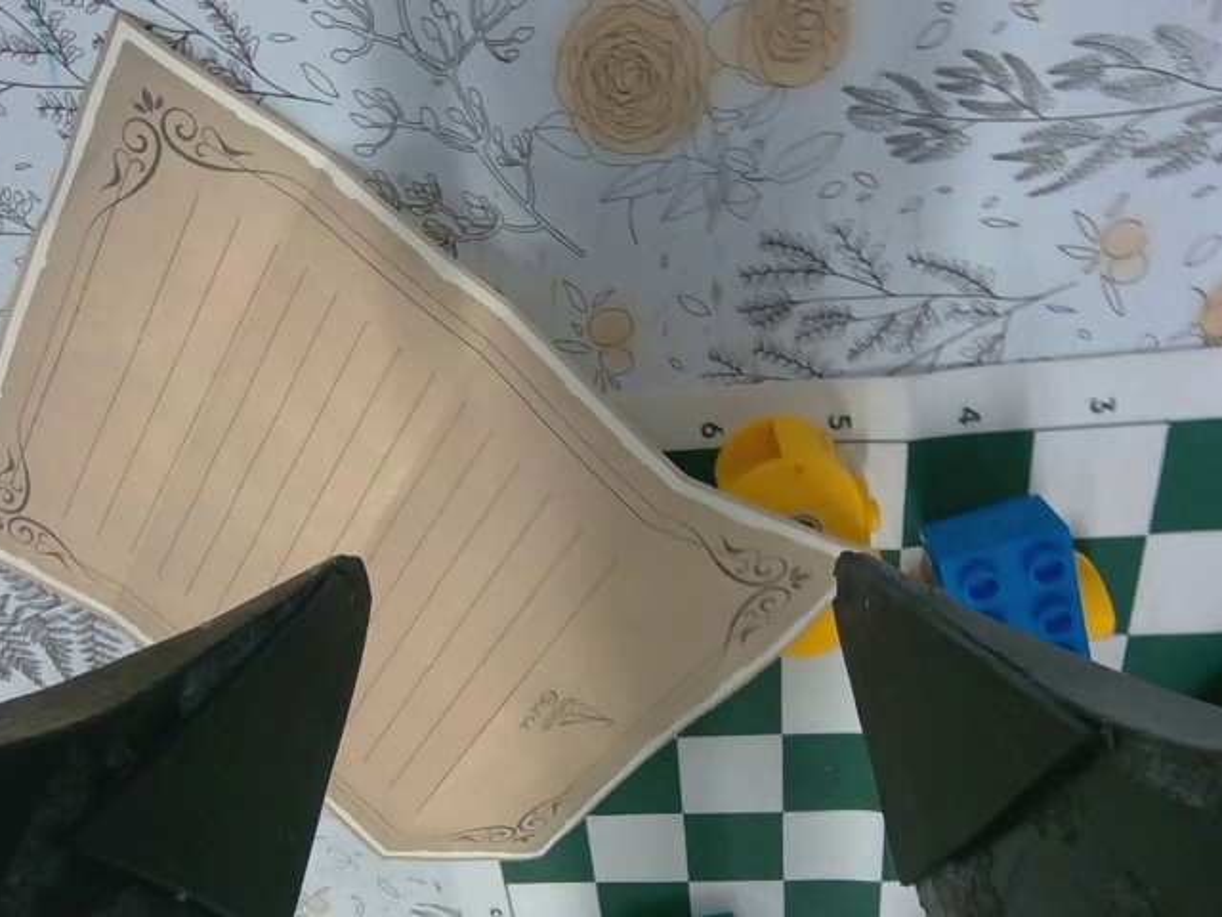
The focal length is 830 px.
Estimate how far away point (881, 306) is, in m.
0.229
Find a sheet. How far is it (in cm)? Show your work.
Pixel: (277, 400)
Edge pixels: (27, 262), (667, 736)
Apparent span = √((667 - 27)² + (736 - 262)²) = 796 px
Real span ≈ 23.8 cm
Depth = focal length × real span / apparent span = 830 × 23.8 / 796 = 24.8 cm
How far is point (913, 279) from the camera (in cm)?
22.5
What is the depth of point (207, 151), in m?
0.222
